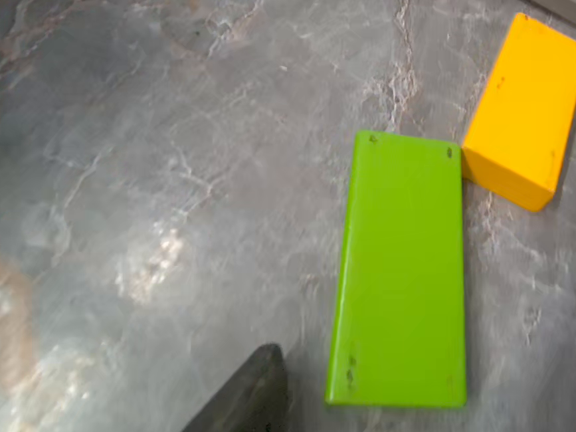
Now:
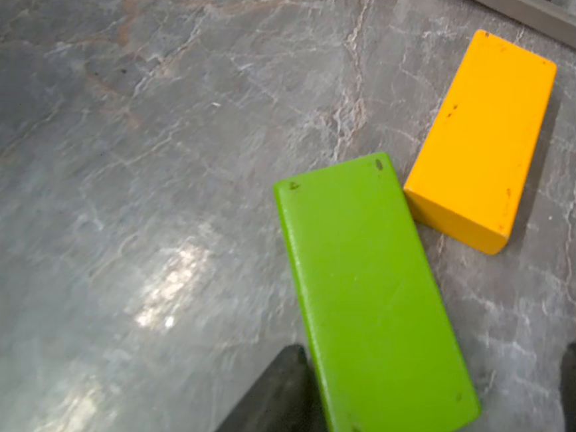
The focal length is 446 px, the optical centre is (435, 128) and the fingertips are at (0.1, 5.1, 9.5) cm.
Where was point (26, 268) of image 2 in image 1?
[126, 203]
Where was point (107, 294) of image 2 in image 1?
[201, 229]
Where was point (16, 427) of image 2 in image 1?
[131, 338]
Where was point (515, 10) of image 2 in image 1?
out of view
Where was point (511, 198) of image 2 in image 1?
[555, 159]
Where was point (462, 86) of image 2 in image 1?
[506, 61]
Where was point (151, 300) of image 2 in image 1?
[240, 236]
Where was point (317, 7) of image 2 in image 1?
out of view
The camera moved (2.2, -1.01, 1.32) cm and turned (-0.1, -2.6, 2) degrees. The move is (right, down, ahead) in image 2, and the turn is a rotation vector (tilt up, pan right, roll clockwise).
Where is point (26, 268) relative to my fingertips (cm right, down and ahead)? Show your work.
Match in image 1: (126, 203)
Lens distortion: small
Without the rotation = (126, 203) rotated by (0.1, 2.6, -2) degrees = (158, 210)
Shift in x = 158 - 26 = 132 px
Pixels from centre = 158 - 435 = -277 px
Depth = (focal length * move right - pixels from centre * move ahead) / shift = (446 * 2.2 - (-277) * 1.32) / 132 = (981.2 - (-365.64)) / 132 = 1346.84 / 132 = 10.2 cm
Right of the camera ~ -9.4 cm
Down from the camera ~ 3.0 cm
Offset = (right, down, depth) - fingertips = (-9.4, 3.0, 10.2) - (0.1, 5.1, 9.5) = (-9.5, -2.1, 0.7) cm
Would the fingertips close on that exact spot? no
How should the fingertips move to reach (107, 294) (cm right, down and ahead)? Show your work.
Match in image 1: (201, 229)
Lens distortion: small
Without the rotation = (201, 229) rotated by (0.1, 2.6, -2) degrees = (230, 234)
Shift in x = 230 - 107 = 123 px
Pixels from centre = 230 - 435 = -205 px
Depth = (focal length * move right - pixels from centre * move ahead) / shift = (446 * 2.2 - (-205) * 1.32) / 123 = (981.2 - (-270.6)) / 123 = 1251.8 / 123 = 10.2 cm
Right of the camera ~ -7.5 cm
Down from the camera ~ 3.5 cm
Offset = (right, down, depth) - fingertips = (-7.5, 3.5, 10.2) - (0.1, 5.1, 9.5) = (-7.6, -1.6, 0.7) cm
Would the fingertips close on that exact spot? no
